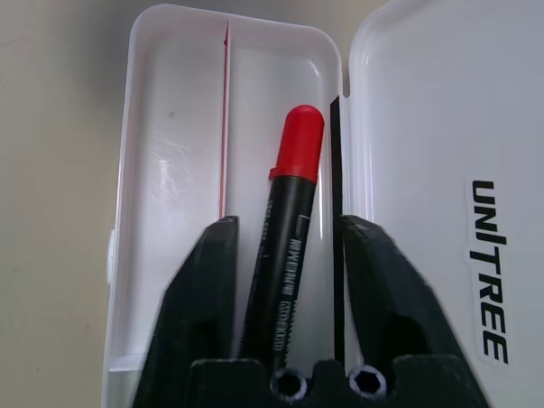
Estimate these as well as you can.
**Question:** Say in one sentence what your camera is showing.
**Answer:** A black marker with a red cap lies in an open white case, with my dark gripper fingers on either side of it.

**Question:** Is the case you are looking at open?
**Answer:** Yes, it is open.

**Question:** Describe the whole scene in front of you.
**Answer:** An open white plastic case rests on a plain beige surface, with its lid folded out to the right and the word UNITREE on the lid. Inside the case, a black marker with a red cap lies to the right of a thin red-edged divider. My two black gripper fingers reach in from the bottom of the view, one on each side of the marker.

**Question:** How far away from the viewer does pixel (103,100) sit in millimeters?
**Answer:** approximately 142 mm

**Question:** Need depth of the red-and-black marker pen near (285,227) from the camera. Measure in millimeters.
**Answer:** approximately 126 mm

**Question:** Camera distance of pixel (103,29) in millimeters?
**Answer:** approximately 145 mm

